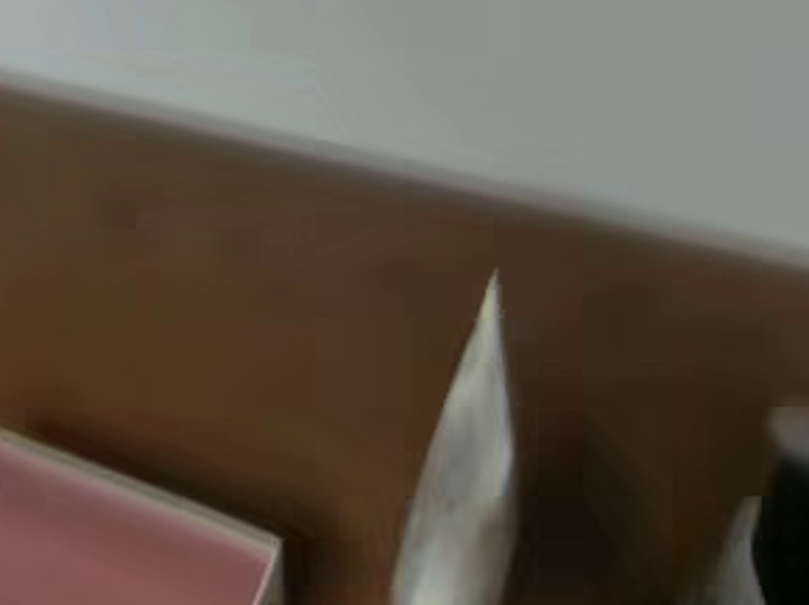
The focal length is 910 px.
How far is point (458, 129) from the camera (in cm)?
62.5
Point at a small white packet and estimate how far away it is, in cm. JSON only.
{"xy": [456, 558], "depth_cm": 35.2}
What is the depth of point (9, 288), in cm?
57.4
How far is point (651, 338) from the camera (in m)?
0.541
